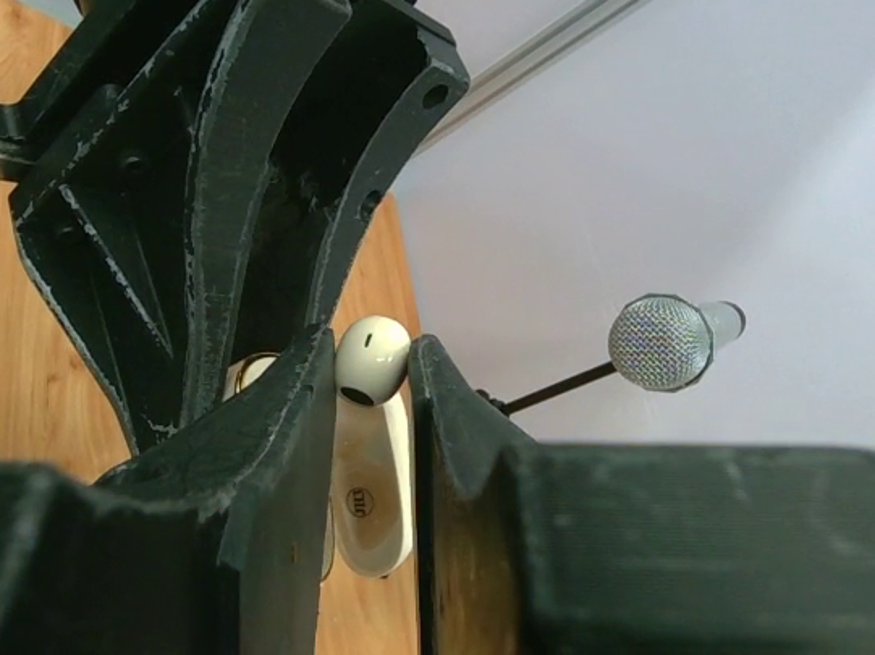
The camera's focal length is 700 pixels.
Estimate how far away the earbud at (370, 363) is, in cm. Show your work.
Physical size ≈ 1.8 cm
Endpoints: (365, 404), (378, 316)
Apparent size = sqrt((378 - 365)^2 + (404 - 316)^2) = 89 px
Distance = focal length * physical size / apparent size = 700 * 1.8 / 89 = 14.2 cm
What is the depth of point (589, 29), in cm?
81.1
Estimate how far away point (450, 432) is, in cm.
9.1
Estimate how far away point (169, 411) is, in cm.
15.7
